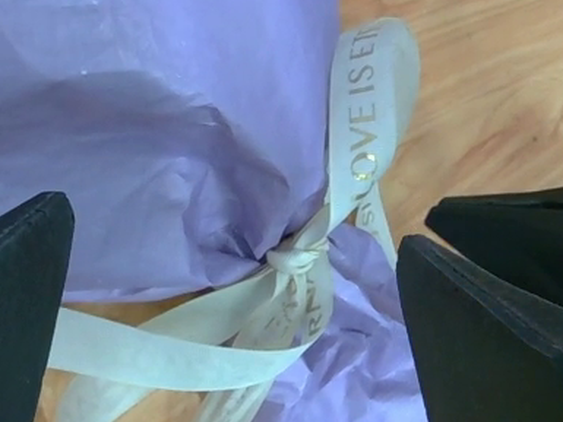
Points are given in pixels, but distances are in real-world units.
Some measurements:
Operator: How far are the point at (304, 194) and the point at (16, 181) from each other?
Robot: Approximately 95 mm
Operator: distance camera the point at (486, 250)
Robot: Approximately 244 mm
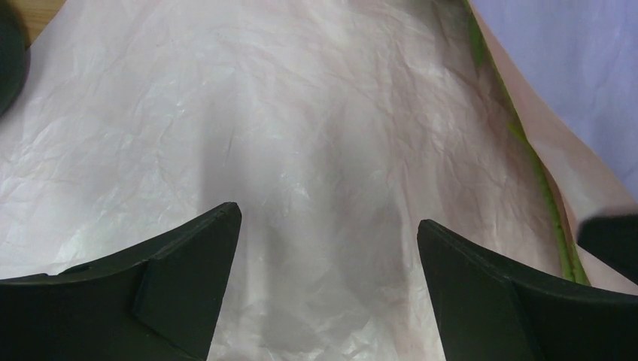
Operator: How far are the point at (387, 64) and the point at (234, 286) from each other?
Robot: Approximately 144 mm
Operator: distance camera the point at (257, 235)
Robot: Approximately 166 mm
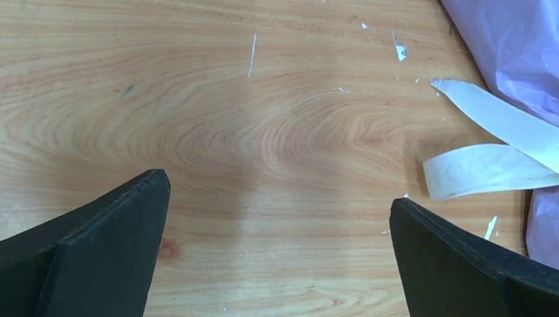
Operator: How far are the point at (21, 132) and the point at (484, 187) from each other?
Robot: Approximately 242 mm
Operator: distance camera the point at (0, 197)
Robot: Approximately 169 mm
